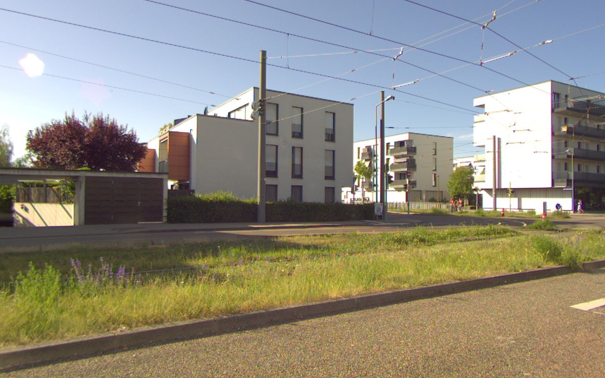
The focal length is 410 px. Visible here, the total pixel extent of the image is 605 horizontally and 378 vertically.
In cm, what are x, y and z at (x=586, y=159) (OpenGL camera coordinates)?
(3957, 403, -6089)

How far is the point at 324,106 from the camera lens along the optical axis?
108 ft

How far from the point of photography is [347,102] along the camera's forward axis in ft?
113

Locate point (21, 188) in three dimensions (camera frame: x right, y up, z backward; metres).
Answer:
(-19.65, 0.01, -27.24)

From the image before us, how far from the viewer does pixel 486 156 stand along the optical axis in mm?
62684

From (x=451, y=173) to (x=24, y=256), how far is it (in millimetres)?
67517

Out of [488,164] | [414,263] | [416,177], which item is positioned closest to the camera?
[414,263]

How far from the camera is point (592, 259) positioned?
9.42 m

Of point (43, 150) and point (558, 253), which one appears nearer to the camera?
point (558, 253)

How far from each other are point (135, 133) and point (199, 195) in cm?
887

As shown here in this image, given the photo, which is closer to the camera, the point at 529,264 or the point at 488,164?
the point at 529,264

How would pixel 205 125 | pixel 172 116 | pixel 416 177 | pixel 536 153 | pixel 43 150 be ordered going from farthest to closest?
pixel 416 177 → pixel 536 153 → pixel 172 116 → pixel 43 150 → pixel 205 125

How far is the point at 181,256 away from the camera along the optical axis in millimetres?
9312

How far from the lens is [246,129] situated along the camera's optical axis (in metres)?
28.5

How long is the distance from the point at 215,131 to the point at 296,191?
783 cm

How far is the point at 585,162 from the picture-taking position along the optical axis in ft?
199

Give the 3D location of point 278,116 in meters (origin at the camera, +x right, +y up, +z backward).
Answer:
(-1.78, 5.15, -30.25)

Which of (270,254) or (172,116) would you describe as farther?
(172,116)

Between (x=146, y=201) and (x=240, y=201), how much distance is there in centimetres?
545

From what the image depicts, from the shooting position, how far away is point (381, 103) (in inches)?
1359

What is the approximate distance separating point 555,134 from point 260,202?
159 ft

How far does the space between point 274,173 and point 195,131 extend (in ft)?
22.5

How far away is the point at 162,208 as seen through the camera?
21399 millimetres
